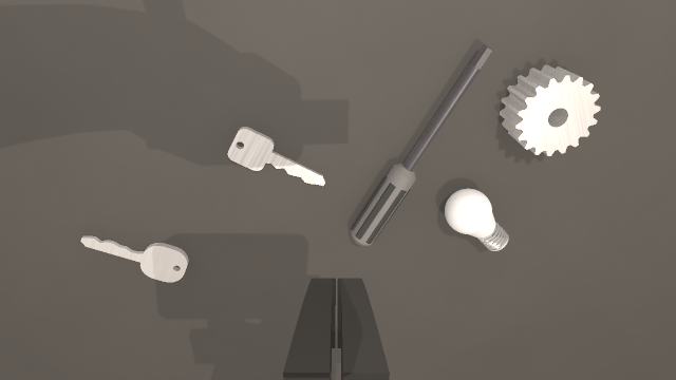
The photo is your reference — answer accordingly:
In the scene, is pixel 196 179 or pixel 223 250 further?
pixel 223 250

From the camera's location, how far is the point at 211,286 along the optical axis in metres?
0.27

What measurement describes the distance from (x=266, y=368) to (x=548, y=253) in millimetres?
204

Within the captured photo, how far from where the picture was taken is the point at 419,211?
0.25 metres

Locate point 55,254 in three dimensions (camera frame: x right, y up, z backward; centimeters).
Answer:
(-16.1, -3.7, -24.6)

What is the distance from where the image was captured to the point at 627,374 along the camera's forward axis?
13.10 inches

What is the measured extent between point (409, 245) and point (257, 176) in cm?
9.9

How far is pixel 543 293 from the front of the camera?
0.29 m

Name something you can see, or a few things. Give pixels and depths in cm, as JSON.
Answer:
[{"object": "key", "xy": [264, 154], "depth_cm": 22.1}, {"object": "bulb", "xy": [475, 217], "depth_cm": 22.3}, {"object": "gear", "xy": [541, 100], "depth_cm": 19.9}]

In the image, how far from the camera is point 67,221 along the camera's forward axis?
0.24m

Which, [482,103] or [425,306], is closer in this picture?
[482,103]

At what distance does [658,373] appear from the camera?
1.097 feet

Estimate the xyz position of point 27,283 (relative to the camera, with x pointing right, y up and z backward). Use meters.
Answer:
(-0.183, -0.055, -0.255)

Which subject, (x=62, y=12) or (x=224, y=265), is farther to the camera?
(x=224, y=265)

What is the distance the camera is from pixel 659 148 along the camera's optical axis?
0.781 feet

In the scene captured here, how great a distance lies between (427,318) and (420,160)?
0.12 metres

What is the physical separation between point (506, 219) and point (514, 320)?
86 mm

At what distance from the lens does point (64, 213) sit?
234 mm
